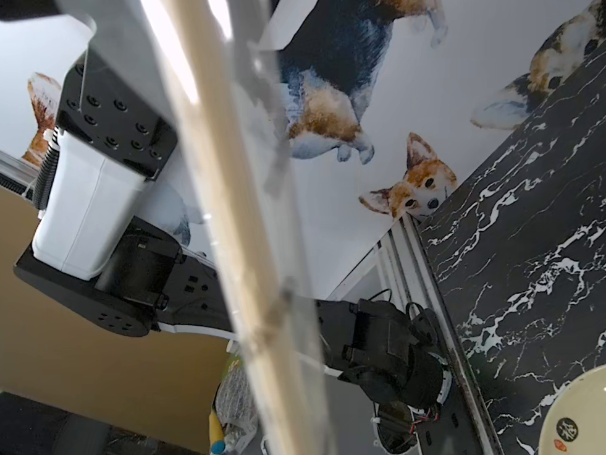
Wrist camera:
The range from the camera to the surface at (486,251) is 524 millimeters.
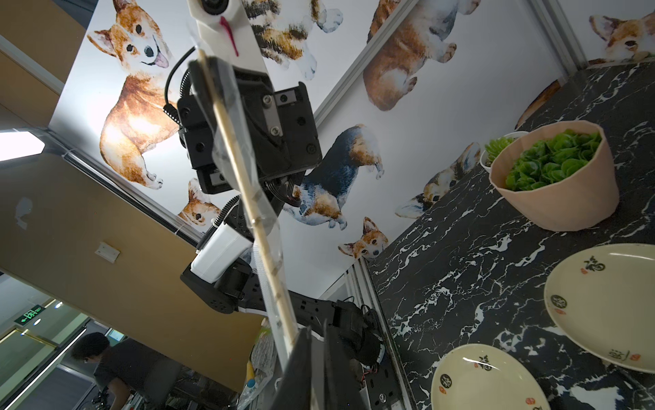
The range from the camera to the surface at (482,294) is 419 millimeters.
